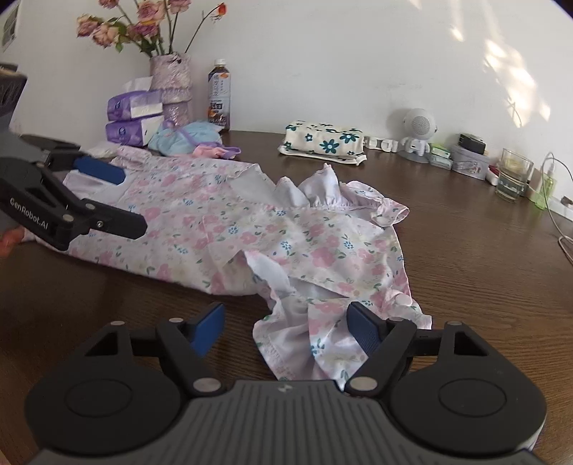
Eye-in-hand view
- Quick one: depth of the point at (238,266)?
- 7.3 in.
- What's the camera depth reading for the point at (304,151)?
- 19.9 in.
- Work out how far the point at (181,28) is from the camera's viewpoint.
- 22.6 in.
- The point at (272,70) further away than the point at (253,317)? (Y/N)
- Y.
- Could you estimate how far the point at (95,216) is from the camera?
- 5.4 in.
- how far between the point at (95,216) and the point at (272,70)
- 26.2 in.
- What's the camera depth reading for the point at (232,359)?
- 5.9 in.
- Any idea how far the point at (253,317) is from the point at (232,359)?
- 1.4 in.
